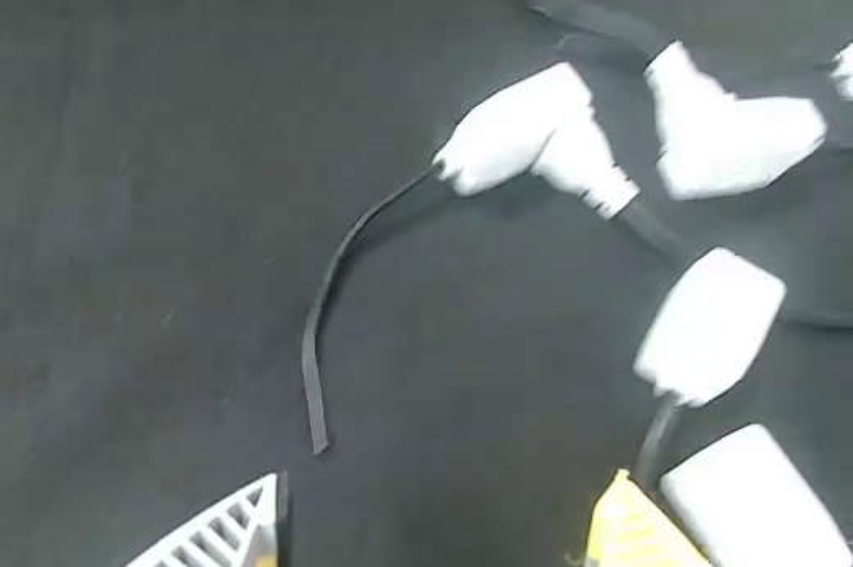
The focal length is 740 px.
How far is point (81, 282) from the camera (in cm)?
26.1
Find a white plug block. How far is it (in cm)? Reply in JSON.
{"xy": [714, 320], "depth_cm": 25.9}
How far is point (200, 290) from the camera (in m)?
0.265
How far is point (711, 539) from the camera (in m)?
0.238
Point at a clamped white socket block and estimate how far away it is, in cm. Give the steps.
Location: (729, 145)
Edge pixels: (657, 124), (811, 103)
Apparent size = √((811 − 657)² + (124 − 103)²) = 155 px
True size ≈ 6.1 cm
Depth = focal length × true size / apparent size = 740 × 6.1 / 155 = 29.1 cm
